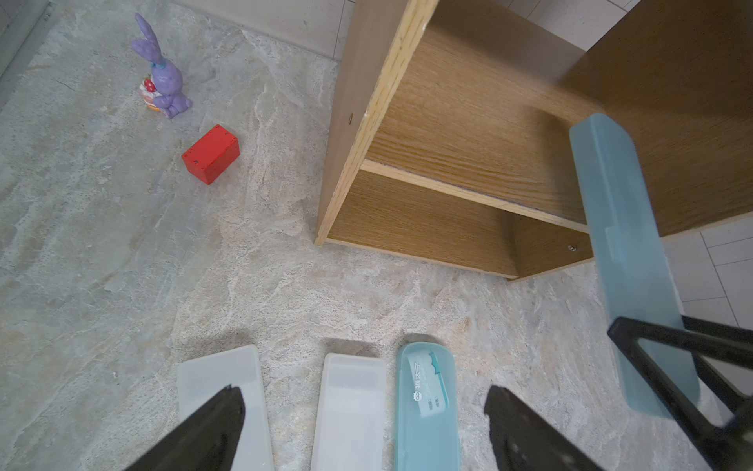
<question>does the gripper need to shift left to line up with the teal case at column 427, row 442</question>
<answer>No</answer>
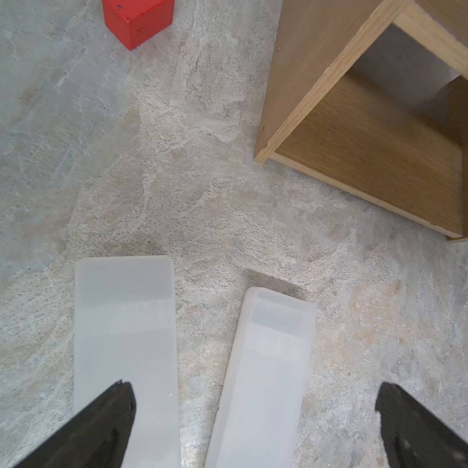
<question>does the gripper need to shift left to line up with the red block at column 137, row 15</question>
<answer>Yes</answer>
